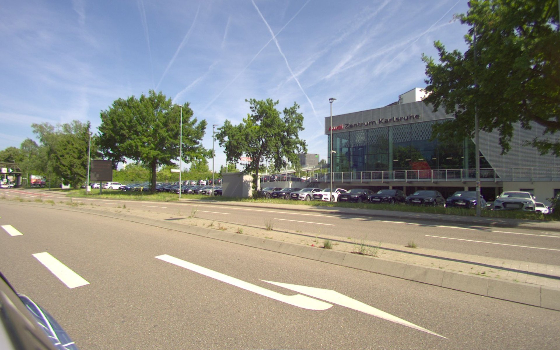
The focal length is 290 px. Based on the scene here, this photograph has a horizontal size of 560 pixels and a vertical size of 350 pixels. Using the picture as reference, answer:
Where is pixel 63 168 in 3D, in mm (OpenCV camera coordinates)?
(-44767, -1190, 61293)

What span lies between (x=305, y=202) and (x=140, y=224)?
13.5 m

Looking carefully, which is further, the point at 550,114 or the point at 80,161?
the point at 80,161

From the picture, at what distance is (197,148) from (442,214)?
35.4m

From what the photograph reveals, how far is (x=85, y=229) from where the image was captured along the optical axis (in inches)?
356

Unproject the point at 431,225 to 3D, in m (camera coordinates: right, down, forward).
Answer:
(6.04, 1.94, 11.29)

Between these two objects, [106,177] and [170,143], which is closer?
[170,143]

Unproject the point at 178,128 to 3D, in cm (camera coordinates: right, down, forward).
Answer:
(-1242, -566, 3725)

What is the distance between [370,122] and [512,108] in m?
26.4

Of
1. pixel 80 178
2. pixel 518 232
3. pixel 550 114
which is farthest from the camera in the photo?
pixel 80 178

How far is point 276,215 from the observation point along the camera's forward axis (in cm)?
1478

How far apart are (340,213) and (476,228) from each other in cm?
683

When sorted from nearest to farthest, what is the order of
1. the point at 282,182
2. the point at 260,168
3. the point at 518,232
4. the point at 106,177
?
1. the point at 518,232
2. the point at 260,168
3. the point at 106,177
4. the point at 282,182

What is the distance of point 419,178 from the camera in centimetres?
3266

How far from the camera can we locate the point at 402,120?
35.6 m

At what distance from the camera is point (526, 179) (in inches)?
1045

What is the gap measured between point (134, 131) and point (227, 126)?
54.2 ft

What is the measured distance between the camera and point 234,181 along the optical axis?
1248 inches

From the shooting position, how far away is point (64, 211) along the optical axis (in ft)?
50.1

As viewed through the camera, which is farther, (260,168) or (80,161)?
(80,161)

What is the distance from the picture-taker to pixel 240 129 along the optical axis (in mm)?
24384

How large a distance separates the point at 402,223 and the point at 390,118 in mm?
27978

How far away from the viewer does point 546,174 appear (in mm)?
26779
